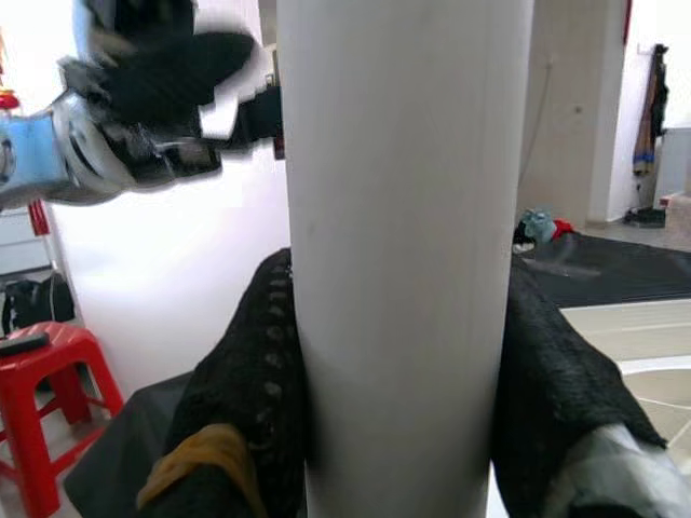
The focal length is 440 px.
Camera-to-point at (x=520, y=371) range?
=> 6.1 centimetres
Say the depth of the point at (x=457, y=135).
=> 5.3 centimetres
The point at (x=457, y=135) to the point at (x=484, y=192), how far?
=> 0.8 centimetres
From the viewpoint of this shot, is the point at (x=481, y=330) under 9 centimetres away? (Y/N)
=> Y
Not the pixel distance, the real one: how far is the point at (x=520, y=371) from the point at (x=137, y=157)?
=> 26.8 centimetres
